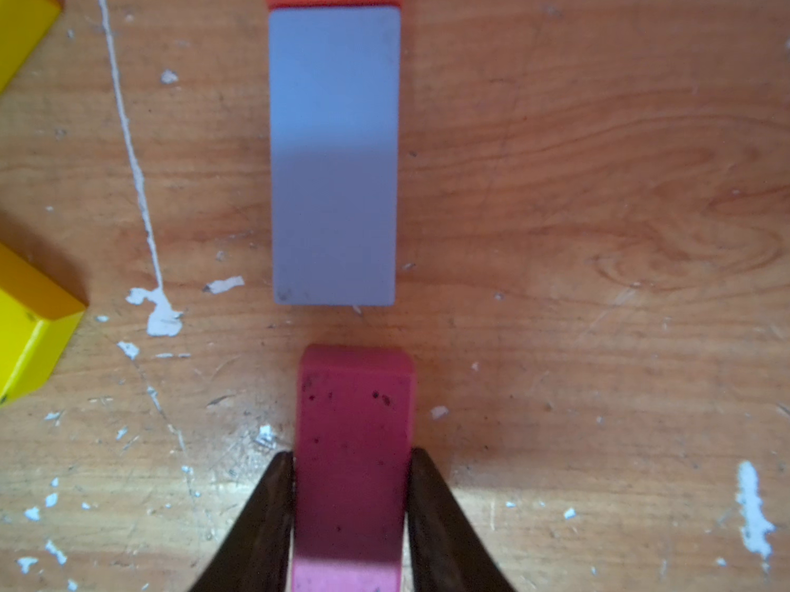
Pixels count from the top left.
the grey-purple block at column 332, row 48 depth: 3.1 in.
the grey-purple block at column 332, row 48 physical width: 1.1 in.
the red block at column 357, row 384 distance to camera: 3.4 in.
